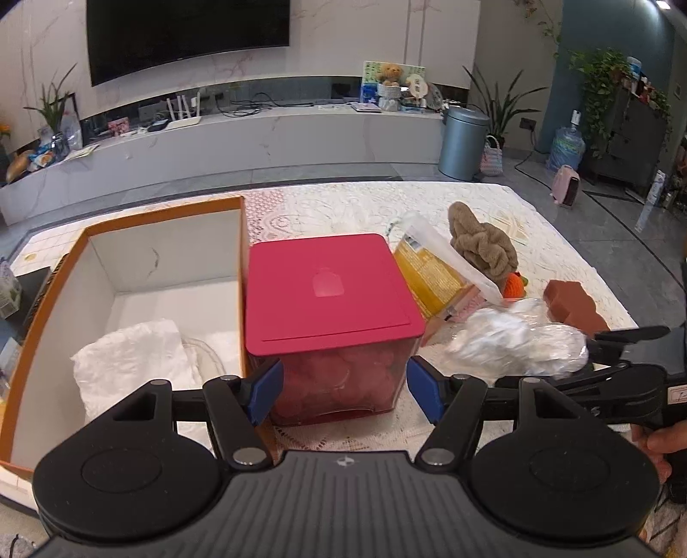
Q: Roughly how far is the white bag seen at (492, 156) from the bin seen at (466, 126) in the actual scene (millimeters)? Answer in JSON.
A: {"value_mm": 339}
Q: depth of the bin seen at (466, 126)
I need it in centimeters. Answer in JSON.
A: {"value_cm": 148.2}
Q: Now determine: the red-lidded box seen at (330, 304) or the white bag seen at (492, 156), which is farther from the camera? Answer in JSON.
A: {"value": "white bag"}
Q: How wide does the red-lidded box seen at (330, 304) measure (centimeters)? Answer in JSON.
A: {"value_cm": 11.9}
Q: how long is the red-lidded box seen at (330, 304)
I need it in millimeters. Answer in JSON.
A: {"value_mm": 167}
